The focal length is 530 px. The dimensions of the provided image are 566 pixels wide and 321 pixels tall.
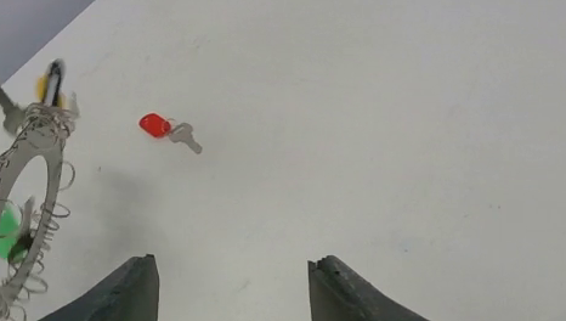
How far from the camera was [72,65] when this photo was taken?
0.691m

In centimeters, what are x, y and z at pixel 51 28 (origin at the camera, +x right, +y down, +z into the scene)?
(-36.9, -21.0, 82.2)

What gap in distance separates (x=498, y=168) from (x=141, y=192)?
1.001 ft

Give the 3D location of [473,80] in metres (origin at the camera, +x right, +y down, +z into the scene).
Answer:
(0.161, -0.067, 0.471)

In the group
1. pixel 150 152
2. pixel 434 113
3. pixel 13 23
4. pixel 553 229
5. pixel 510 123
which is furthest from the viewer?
pixel 13 23

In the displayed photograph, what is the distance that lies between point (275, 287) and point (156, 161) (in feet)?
0.657

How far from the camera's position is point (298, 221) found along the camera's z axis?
41.6cm

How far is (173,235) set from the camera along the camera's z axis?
0.441 meters

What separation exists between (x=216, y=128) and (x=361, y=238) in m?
0.201

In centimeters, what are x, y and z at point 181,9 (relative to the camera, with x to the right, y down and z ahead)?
(-13.7, -20.1, 71.1)

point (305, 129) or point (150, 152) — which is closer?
point (305, 129)

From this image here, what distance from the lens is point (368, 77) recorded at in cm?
51.2

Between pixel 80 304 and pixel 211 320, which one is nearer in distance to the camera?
pixel 80 304

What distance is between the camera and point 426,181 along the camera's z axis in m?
0.410

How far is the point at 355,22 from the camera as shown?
577 millimetres

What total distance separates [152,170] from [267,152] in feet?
0.383

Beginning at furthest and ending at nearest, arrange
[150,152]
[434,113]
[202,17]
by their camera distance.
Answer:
[202,17] → [150,152] → [434,113]

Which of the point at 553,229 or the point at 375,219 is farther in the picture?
the point at 375,219

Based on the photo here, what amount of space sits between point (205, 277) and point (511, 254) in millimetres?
218

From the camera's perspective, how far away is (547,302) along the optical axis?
325 millimetres

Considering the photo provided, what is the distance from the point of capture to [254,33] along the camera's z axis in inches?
24.28

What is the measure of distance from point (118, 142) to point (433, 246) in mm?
340

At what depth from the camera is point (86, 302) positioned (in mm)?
99
